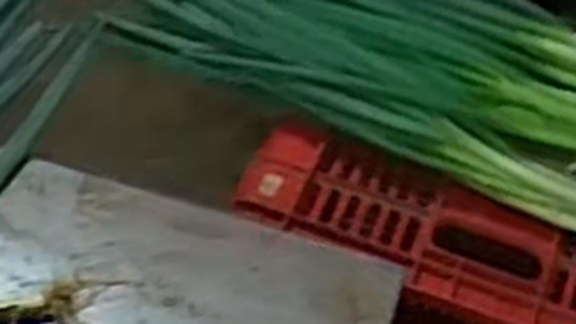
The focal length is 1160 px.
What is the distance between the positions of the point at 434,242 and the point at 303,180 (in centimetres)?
12.6

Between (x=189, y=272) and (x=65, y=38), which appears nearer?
(x=189, y=272)

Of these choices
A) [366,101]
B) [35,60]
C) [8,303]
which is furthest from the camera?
[366,101]

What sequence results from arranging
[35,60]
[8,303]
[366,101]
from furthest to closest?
[366,101] > [35,60] > [8,303]

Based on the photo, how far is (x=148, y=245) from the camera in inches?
30.82

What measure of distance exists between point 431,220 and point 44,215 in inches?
14.37

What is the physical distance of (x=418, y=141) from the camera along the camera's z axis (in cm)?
103.3

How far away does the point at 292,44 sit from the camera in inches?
42.51

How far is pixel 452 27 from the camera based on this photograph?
1.120 m

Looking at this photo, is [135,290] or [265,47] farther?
[265,47]

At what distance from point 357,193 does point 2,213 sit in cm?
34.8

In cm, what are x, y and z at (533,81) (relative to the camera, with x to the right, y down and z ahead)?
(23.2, -7.6, 109.5)

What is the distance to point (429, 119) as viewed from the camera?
3.429ft

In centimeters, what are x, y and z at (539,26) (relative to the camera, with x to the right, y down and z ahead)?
(24.6, -13.3, 113.7)

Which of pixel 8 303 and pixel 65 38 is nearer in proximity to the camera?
pixel 8 303

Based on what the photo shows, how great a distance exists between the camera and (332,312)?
75.8cm

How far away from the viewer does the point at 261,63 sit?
108.0 cm

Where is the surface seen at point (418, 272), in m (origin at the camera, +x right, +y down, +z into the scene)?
(0.110, 0.093, 0.971)

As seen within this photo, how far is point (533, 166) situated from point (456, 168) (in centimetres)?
8.9

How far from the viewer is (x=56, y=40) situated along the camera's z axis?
36.88 inches

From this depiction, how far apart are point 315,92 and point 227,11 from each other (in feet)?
0.384

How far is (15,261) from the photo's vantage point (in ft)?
2.514

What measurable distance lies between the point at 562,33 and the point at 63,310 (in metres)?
0.605
